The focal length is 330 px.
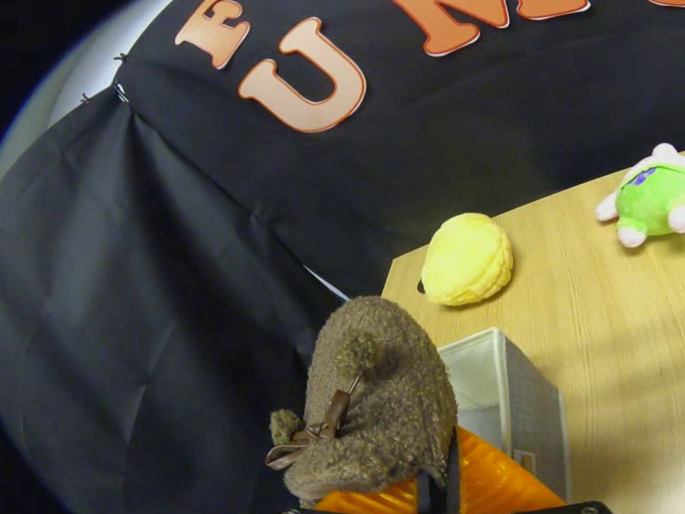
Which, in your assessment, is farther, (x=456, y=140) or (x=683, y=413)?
(x=456, y=140)

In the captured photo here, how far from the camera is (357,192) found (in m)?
0.845

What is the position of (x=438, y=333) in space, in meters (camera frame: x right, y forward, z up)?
(0.159, 0.517, -0.148)

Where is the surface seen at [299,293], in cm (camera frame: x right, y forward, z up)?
(-12.6, 93.3, -11.7)

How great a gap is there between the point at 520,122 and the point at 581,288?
0.415 m

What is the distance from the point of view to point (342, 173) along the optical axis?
817mm

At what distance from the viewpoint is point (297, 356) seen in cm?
86.7

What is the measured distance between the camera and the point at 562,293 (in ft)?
1.251

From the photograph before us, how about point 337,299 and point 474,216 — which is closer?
point 474,216

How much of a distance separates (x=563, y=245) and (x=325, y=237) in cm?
68.5

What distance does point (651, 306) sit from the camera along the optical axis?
252mm

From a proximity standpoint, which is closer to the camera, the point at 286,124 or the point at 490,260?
the point at 490,260

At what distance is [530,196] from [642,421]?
0.609 m

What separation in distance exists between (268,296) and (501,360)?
0.758 m

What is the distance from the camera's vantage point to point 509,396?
0.595ft

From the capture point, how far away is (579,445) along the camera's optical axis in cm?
21.4

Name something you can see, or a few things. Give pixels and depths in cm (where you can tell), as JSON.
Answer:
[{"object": "fuzzy brown shoe", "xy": [375, 402]}, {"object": "open storage box", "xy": [516, 402], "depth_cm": 18.5}]

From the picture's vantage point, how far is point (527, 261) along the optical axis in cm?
47.8
